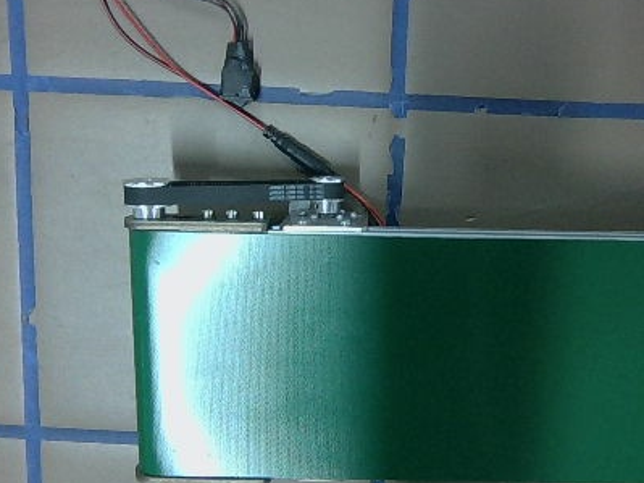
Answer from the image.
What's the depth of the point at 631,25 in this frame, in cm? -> Depth: 45.3 centimetres.
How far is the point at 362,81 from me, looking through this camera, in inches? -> 18.5 inches.
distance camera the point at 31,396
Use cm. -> The point at 31,396 sits about 52.7 centimetres away.
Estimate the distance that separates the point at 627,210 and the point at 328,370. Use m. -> That's roughly 0.220 metres.
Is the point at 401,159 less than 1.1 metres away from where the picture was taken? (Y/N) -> Y
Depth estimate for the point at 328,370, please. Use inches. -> The camera is 17.0 inches from the point at 328,370.
